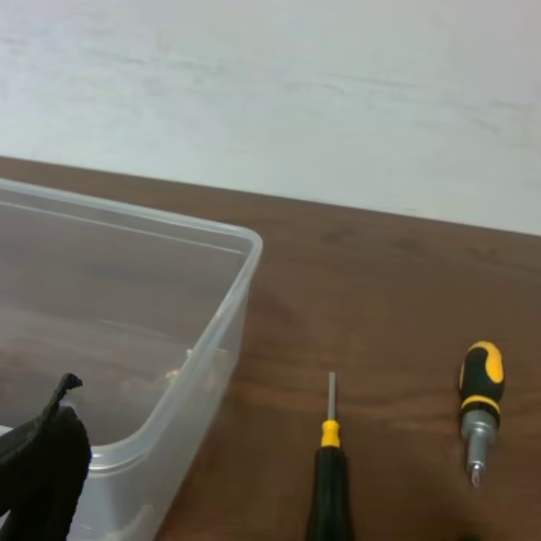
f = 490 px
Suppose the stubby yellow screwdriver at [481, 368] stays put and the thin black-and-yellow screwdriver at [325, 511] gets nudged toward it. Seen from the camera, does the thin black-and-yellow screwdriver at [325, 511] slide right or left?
right

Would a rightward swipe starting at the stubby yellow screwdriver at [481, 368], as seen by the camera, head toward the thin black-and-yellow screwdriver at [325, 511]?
no

